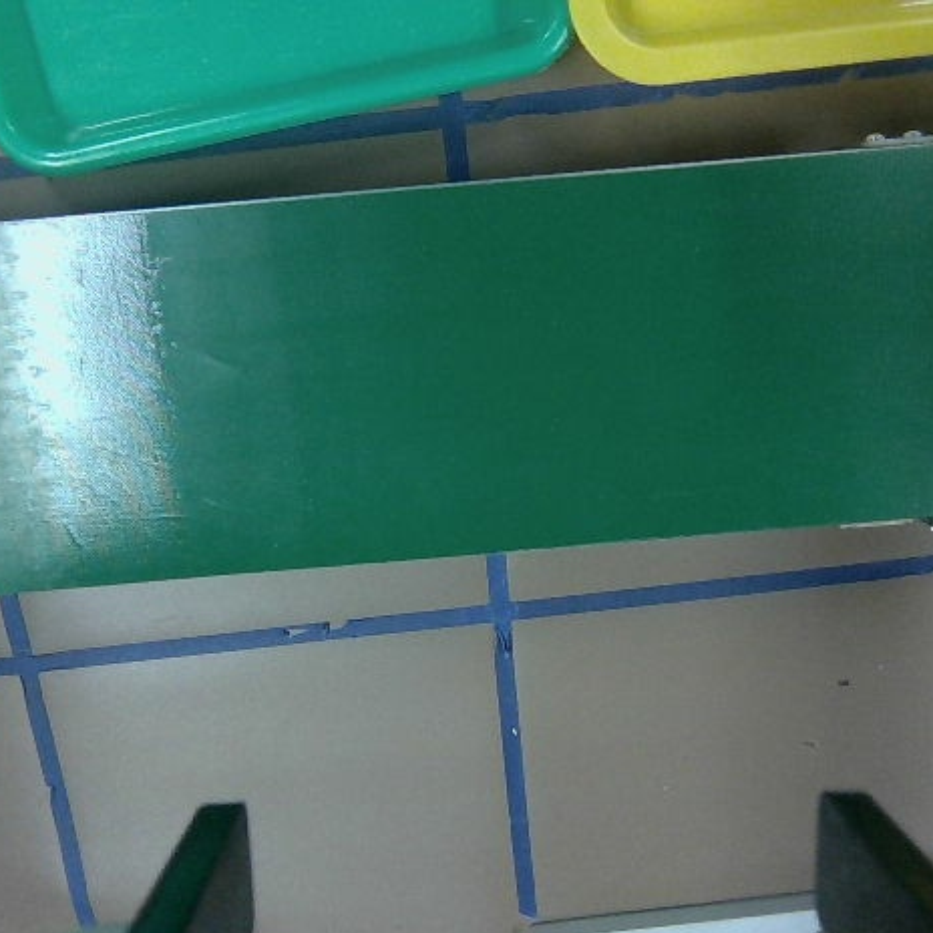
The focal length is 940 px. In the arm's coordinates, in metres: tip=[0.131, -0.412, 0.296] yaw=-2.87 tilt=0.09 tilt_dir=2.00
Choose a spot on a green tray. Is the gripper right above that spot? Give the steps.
Green tray: pixel (89, 85)
Going straight down, the gripper lands at: (480, 511)
Error right in the image ≈ -0.163 m
Error up in the image ≈ 0.181 m
Image right, in the arm's axes = (cos(yaw), sin(yaw)) = (cos(-2.87), sin(-2.87)) = (-0.963, -0.268)
Image up, in the arm's axes = (-sin(yaw), cos(yaw)) = (0.268, -0.963)
Move = error right × image right + error up × image up = -0.163 × (-0.963, -0.268) + 0.181 × (0.268, -0.963) = (0.205, -0.131) m
New position = tip + move = (0.131, -0.412) + (0.205, -0.131) = (0.336, -0.543) m
Length of the move = √(0.205² + (-0.131)²) = 0.243 m
Lined up (within 0.02 m)? 0.243 ≥ 0.02, so no
